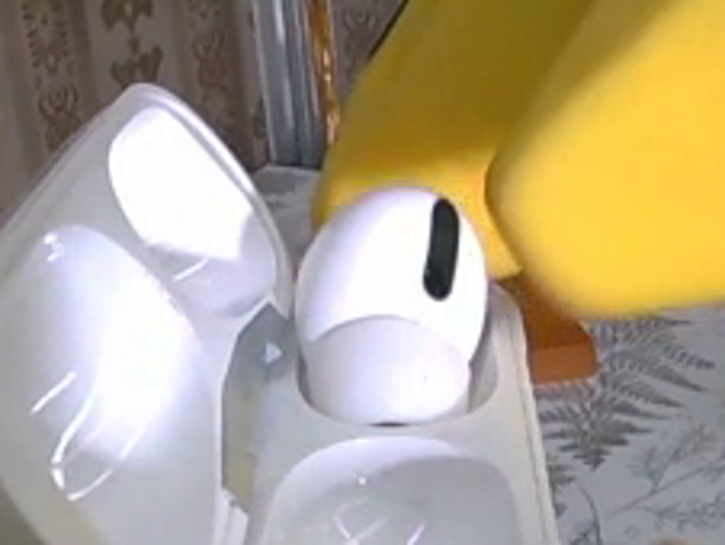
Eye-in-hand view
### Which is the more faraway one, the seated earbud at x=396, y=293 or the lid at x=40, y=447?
The seated earbud is the farther one.

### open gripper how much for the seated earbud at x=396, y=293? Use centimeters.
About 1.4 cm across.

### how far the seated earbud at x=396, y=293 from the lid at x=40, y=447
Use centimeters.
Estimated: 3.8 cm.

